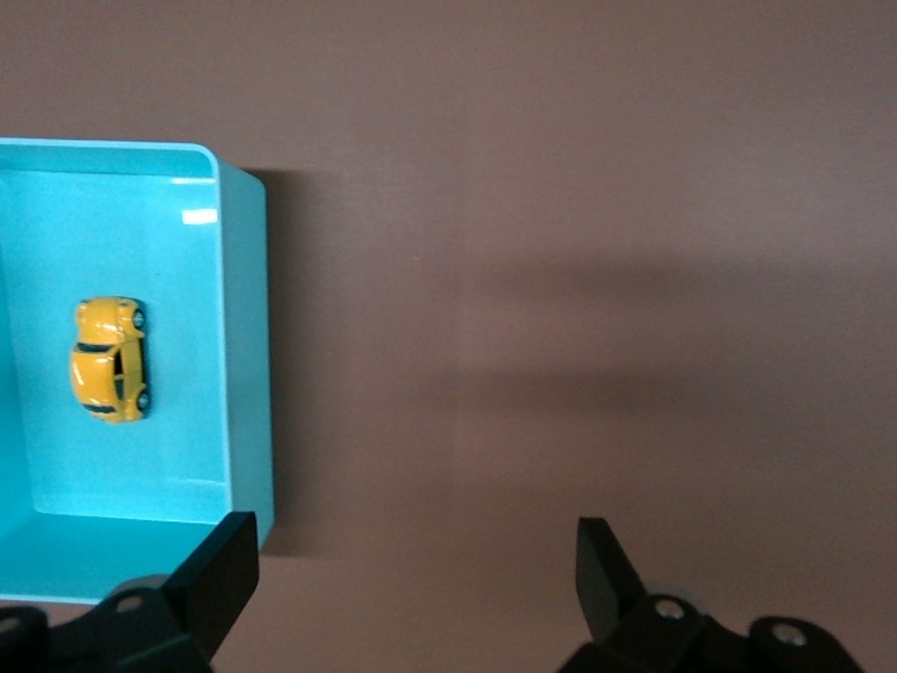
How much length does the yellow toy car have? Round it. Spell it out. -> Ten centimetres
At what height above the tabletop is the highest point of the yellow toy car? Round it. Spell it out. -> Four centimetres
